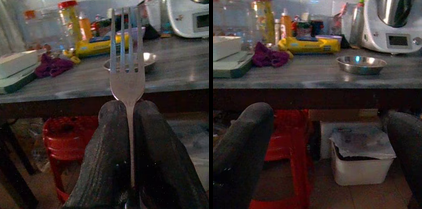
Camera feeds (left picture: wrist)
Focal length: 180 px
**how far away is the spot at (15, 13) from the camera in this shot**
Approx. 105.2 cm

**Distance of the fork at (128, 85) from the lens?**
Approx. 11.4 cm

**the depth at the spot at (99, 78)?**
Approx. 49.8 cm

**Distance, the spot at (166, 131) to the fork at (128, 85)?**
Approx. 5.2 cm

